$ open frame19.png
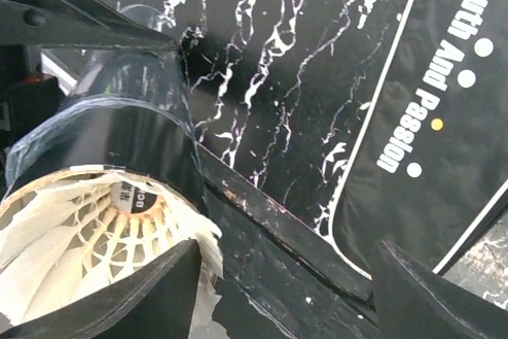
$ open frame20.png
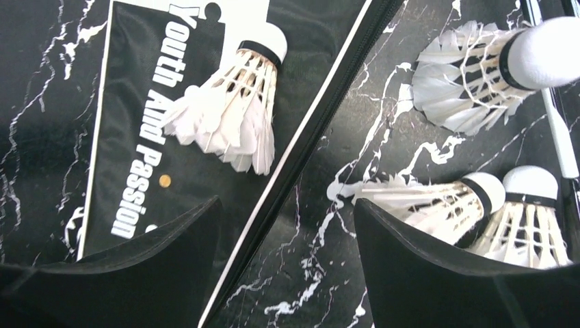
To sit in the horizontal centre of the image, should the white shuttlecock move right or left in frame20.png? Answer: left
